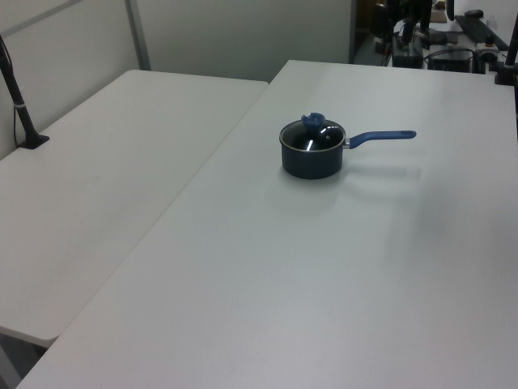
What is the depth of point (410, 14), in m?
1.040
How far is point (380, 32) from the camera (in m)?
1.003
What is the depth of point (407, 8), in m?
1.025
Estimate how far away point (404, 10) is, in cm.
101.0
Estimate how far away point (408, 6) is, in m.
1.021
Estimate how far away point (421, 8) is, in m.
1.061
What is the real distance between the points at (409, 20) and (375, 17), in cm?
12.2
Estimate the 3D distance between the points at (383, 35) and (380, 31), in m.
0.022
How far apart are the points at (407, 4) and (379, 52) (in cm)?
10.8
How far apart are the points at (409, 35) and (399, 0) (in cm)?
11.4
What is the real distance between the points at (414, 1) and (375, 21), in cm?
10.8
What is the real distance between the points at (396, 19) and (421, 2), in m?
0.088
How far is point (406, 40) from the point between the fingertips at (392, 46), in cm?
4.4
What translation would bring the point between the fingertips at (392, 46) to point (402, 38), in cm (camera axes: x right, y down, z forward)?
2.8, -2.5, 2.3
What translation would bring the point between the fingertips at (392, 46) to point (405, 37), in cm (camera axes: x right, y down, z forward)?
3.3, -2.5, 1.6
